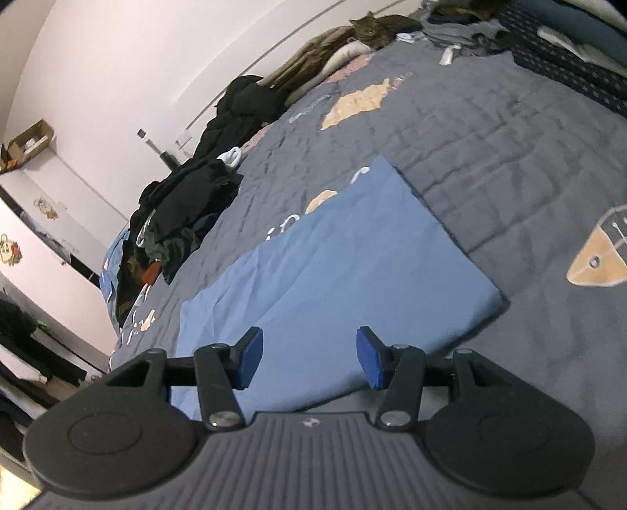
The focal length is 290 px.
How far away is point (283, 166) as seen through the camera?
65.7 centimetres

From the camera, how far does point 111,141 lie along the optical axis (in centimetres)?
163.9

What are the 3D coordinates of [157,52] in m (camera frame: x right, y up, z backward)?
(-0.940, 1.297, -1.253)

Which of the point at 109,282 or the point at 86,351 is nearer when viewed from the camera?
the point at 109,282

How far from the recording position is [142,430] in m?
0.05

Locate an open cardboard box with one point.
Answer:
(30, 141)

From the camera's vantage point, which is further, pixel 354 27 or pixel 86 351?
pixel 86 351

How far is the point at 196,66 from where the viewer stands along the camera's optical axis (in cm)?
134.6

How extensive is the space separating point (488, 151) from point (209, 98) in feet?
5.47

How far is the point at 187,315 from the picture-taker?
0.43 meters

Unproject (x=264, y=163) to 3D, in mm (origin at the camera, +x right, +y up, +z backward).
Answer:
(-132, 283, -780)

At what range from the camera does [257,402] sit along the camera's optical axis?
23.3cm

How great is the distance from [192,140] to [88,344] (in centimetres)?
152.9

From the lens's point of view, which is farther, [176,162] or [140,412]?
[176,162]

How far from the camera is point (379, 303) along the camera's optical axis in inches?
8.78

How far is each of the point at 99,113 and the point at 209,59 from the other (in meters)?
0.94

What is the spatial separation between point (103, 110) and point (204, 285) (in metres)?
1.95

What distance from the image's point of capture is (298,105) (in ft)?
3.38
